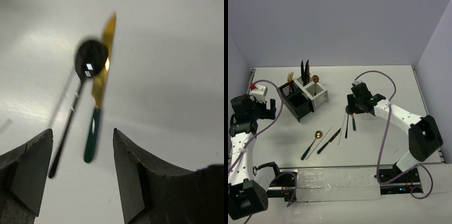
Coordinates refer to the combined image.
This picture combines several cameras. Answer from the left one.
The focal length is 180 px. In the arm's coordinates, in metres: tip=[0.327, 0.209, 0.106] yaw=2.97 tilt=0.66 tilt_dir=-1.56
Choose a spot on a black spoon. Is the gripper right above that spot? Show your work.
Black spoon: at (91, 58)
Going straight down, the gripper lands at: (96, 108)
Error right in the picture ~ -0.004 m
Error up in the picture ~ 0.063 m
Picture right, in the arm's axes = (cos(yaw), sin(yaw)) = (cos(2.97), sin(2.97)) = (-0.985, 0.171)
Picture up, in the arm's axes = (-sin(yaw), cos(yaw)) = (-0.171, -0.985)
Move = error right * picture right + error up * picture up = -0.004 * (-0.985, 0.171) + 0.063 * (-0.171, -0.985) = (-0.007, -0.063) m
Target = tip + move = (0.327, 0.209) + (-0.007, -0.063) = (0.320, 0.146) m
Distance to move = sqrt((-0.007)**2 + (-0.063)**2) = 0.063 m
Lined up (within 0.02 m)? 0.063 >= 0.02, so no
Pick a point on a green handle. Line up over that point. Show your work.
Green handle: at (92, 134)
Going straight down, the gripper lands at: (96, 108)
Error right in the picture ~ -0.005 m
Error up in the picture ~ -0.037 m
Picture right, in the arm's axes = (cos(yaw), sin(yaw)) = (cos(2.97), sin(2.97)) = (-0.985, 0.171)
Picture up, in the arm's axes = (-sin(yaw), cos(yaw)) = (-0.171, -0.985)
Move = error right * picture right + error up * picture up = -0.005 * (-0.985, 0.171) + (-0.037) * (-0.171, -0.985) = (0.011, 0.036) m
Target = tip + move = (0.327, 0.209) + (0.011, 0.036) = (0.338, 0.245) m
Distance to move = sqrt(0.011**2 + 0.036**2) = 0.038 m
Lined up already (within 0.02 m)? 0.038 >= 0.02, so no
